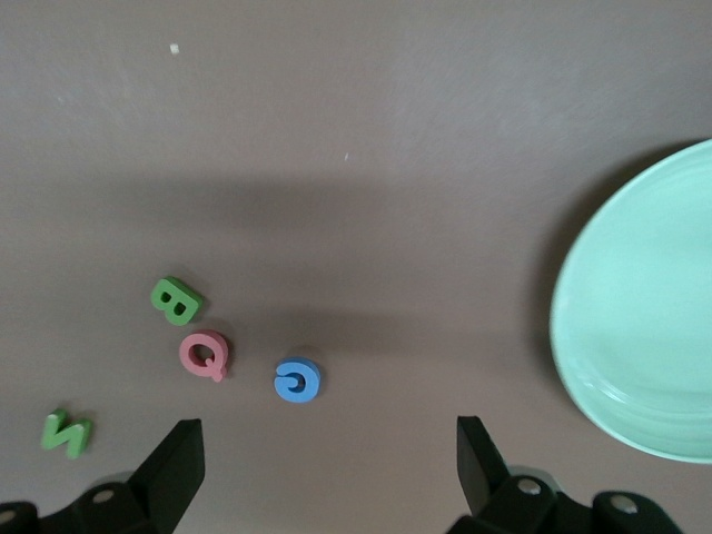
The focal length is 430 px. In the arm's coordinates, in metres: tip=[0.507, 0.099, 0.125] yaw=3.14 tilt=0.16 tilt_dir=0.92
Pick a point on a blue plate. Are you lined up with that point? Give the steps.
Blue plate: at (631, 308)
Spot straight below the gripper: (359, 311)
Error right in the image ≈ 0.172 m
Error up in the image ≈ 0.005 m
Image right, in the arm's axes = (cos(yaw), sin(yaw)) = (cos(3.14), sin(3.14)) = (-1.000, 0.002)
Image up, in the arm's axes = (-sin(yaw), cos(yaw)) = (-0.002, -1.000)
Move = error right · image right + error up · image up = 0.172 · (-1.000, 0.002) + 0.005 · (-0.002, -1.000) = (-0.172, -0.005) m
Target = tip + move = (0.507, 0.099) + (-0.172, -0.005) = (0.335, 0.094) m
Distance to move = √((-0.172)² + (-0.005)²) = 0.172 m
Lined up (within 0.02 m)? 0.172 ≥ 0.02, so no
